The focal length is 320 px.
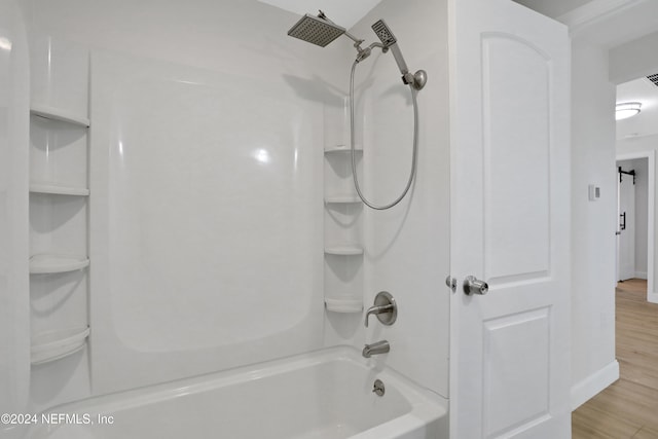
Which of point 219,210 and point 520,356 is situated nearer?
point 520,356

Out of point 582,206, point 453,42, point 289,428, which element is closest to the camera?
point 453,42

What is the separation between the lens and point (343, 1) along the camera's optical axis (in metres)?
1.72

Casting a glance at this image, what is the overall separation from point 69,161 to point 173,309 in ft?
2.44

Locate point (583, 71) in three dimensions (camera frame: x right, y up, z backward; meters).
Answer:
(1.57, 0.91, -1.98)

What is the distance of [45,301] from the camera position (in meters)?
1.23

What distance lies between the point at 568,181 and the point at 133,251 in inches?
76.5

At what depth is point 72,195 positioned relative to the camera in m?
1.28

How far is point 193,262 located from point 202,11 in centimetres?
120

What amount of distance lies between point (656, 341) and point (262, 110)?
4068 mm

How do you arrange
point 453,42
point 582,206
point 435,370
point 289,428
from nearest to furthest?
point 453,42
point 435,370
point 289,428
point 582,206

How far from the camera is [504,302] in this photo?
1.25 meters

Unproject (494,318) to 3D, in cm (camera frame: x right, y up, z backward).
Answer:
(63, -38, -122)

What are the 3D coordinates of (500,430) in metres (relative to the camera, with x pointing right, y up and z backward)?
(0.66, -0.81, -1.23)

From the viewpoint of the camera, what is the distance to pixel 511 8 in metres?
1.28

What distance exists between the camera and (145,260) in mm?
1414

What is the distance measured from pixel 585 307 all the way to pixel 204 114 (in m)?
2.51

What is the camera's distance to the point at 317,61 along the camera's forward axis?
185cm

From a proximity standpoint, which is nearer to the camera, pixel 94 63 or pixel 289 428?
pixel 94 63

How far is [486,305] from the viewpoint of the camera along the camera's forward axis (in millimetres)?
1202

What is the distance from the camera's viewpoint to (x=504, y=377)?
49.1 inches

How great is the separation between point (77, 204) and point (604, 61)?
3.11 metres

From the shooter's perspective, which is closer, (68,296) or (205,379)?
(68,296)
